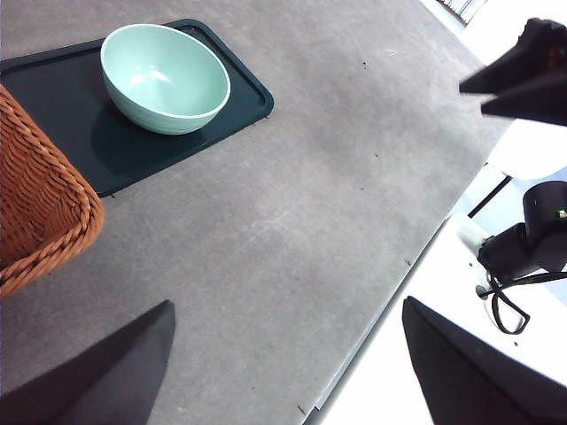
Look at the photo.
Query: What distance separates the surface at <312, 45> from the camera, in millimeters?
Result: 628 millimetres
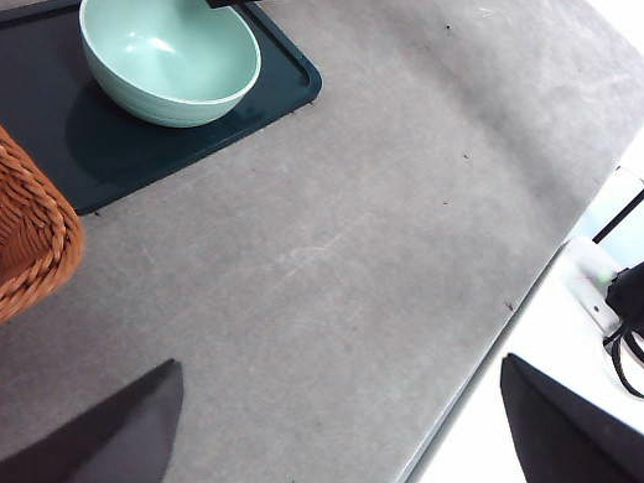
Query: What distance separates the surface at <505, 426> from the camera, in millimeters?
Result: 416 millimetres
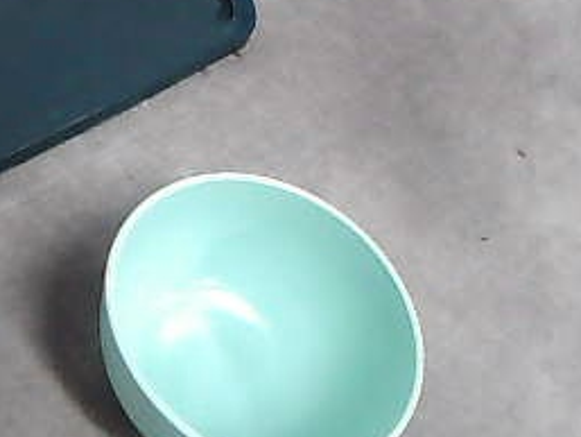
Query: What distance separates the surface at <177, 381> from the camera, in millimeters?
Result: 388 millimetres
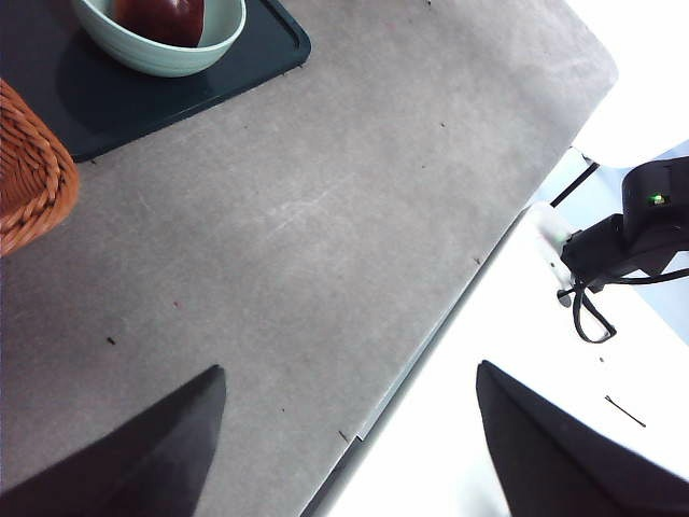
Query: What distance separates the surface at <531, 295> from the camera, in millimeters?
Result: 486 millimetres
